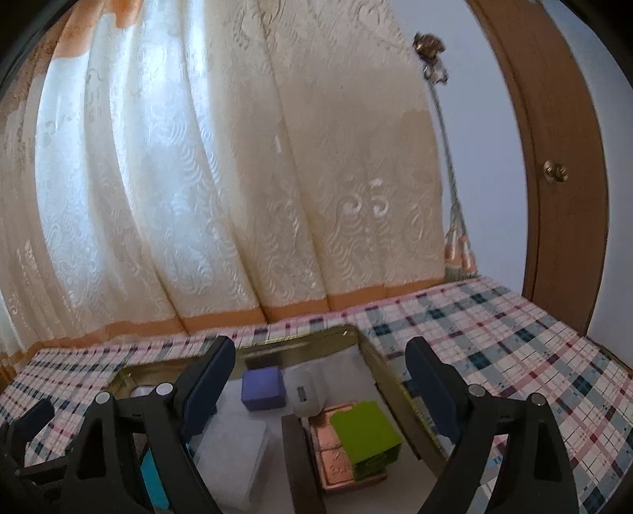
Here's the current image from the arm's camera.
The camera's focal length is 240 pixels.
Input: I'd like the distance from the camera to the surface at (497, 334).
(A) 1011 mm
(B) 234 mm
(C) 486 mm
(D) 112 mm
Output: B
Input: What's the depth of the surface at (474, 144) in this frame?
(A) 360 mm
(B) 157 mm
(C) 546 mm
(D) 238 mm
Output: A
Input: I need to know: is the surface at (491, 261) nearer the camera than the surface at (382, 134) is?
(A) No
(B) Yes
Output: A
Input: Please tell me whether the surface at (382, 134) or the surface at (425, 462) is farther from the camera.
(A) the surface at (382, 134)
(B) the surface at (425, 462)
Output: A
Input: how about the surface at (417, 299), is it farther than 700 mm from the camera
(A) No
(B) Yes
Output: A
